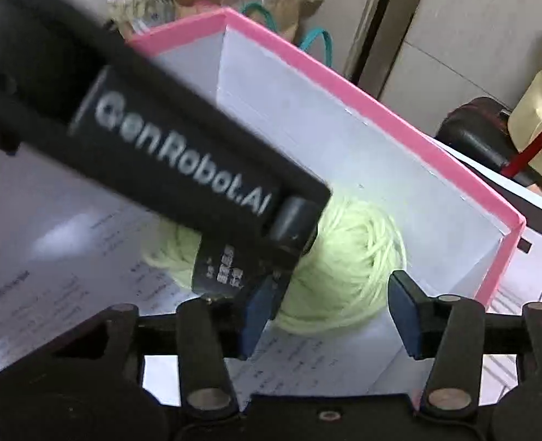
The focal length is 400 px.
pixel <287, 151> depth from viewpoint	0.25 m
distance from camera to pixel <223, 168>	0.07 m
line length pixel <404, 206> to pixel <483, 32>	0.70 m
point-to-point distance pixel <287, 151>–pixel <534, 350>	0.20 m
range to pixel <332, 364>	0.22 m
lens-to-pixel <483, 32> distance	0.68 m
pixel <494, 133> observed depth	0.62 m
